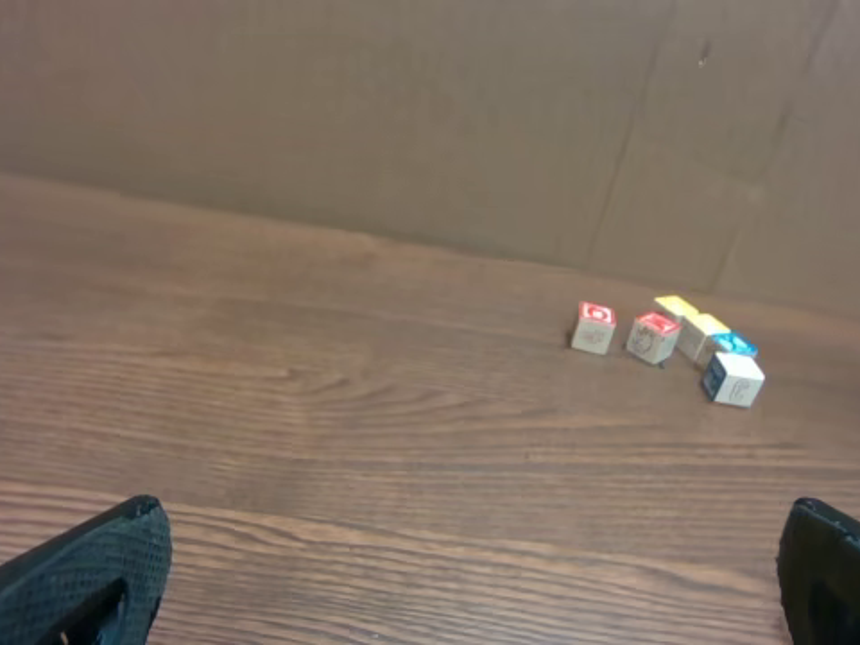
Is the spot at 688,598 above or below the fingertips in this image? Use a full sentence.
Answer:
The spot at 688,598 appears below the fingertips in the image.
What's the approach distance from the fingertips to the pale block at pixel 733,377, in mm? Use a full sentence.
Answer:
Only counting the approach direction, the pale block at pixel 733,377 is forward of the fingertip plane by 307 millimetres.
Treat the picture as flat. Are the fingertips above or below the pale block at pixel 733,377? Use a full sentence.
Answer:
In the picture, the fingertips are below the pale block at pixel 733,377.
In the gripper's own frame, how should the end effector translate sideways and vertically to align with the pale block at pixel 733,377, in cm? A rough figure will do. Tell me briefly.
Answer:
Go 20 centimetres to the right and 16 centimetres down.
